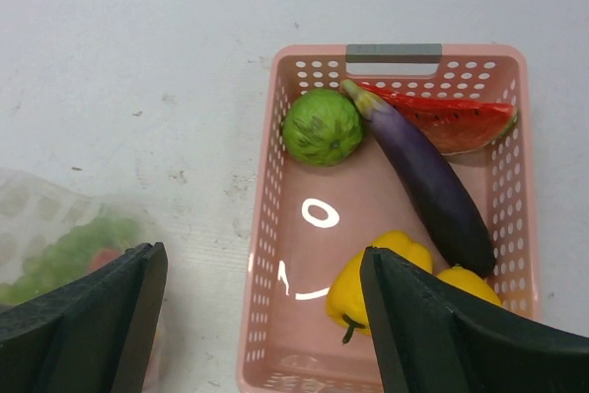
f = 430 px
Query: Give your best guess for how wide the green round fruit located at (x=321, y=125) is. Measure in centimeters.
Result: About 6.9 centimeters
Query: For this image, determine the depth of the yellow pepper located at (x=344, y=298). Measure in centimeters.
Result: About 32.7 centimeters
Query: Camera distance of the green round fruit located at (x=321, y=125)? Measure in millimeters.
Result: About 367 millimeters
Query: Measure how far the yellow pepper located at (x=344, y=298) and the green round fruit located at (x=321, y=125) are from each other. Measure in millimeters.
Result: About 145 millimeters
